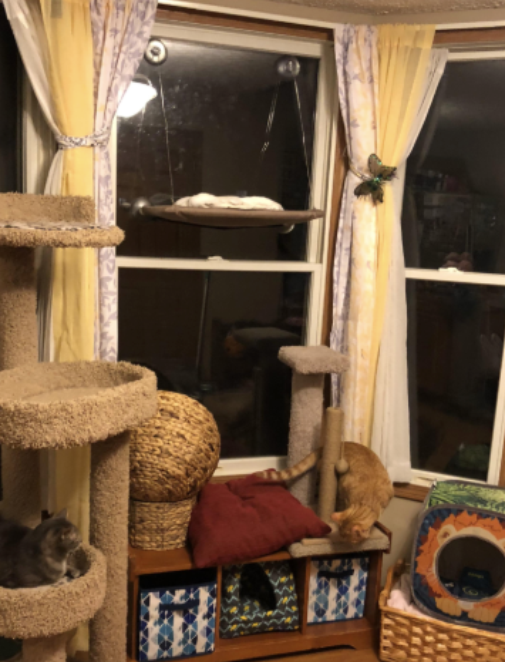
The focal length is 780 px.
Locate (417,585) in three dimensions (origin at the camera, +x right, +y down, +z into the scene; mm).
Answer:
(529, 817, 2470)

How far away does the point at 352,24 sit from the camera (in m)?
2.70

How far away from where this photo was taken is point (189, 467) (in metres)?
2.35

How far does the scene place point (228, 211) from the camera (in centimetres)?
243

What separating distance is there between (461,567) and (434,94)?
170 cm

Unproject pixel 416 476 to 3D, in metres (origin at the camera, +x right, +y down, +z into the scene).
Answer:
(0.62, 0.55, 2.94)

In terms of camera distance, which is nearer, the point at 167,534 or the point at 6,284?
the point at 6,284

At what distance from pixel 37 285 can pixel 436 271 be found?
141cm

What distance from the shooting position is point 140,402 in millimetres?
1938

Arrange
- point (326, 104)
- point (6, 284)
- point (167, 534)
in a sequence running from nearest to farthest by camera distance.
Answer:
point (6, 284) < point (167, 534) < point (326, 104)

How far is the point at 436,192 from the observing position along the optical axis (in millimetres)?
2863

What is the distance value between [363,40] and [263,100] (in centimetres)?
39

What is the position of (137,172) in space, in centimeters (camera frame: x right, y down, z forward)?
(-40, -54, 270)

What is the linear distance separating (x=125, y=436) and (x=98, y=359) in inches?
18.2

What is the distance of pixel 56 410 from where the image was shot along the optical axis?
5.69 feet

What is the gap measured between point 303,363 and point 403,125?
0.88m

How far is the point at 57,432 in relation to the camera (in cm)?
175

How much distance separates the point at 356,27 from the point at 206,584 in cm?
190

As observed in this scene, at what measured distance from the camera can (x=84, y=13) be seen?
2.34 meters

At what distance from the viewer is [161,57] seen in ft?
8.71

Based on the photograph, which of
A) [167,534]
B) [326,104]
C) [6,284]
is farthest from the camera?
[326,104]

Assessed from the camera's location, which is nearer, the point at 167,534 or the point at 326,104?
the point at 167,534

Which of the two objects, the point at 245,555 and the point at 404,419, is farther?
the point at 404,419
